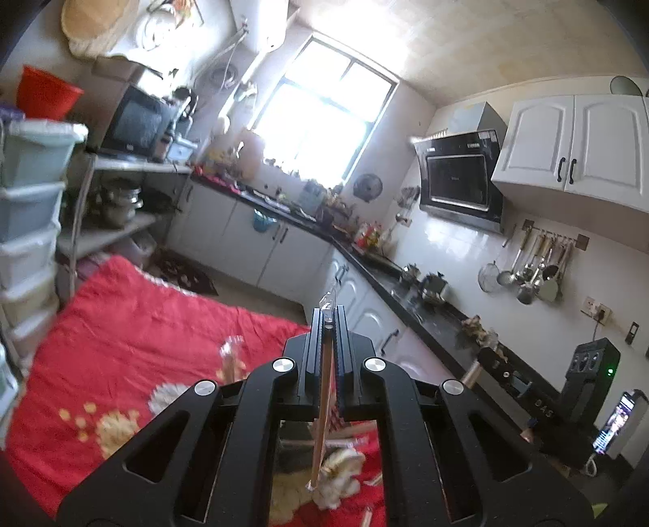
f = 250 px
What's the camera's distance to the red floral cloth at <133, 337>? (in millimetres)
355 millimetres
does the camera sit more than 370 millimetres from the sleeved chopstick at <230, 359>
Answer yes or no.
No
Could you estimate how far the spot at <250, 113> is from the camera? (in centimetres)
204.6 centimetres
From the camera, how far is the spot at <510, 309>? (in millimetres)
994 millimetres
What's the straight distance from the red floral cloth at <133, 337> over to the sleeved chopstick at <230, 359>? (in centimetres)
28.3 centimetres
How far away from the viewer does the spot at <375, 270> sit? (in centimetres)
147.7 centimetres
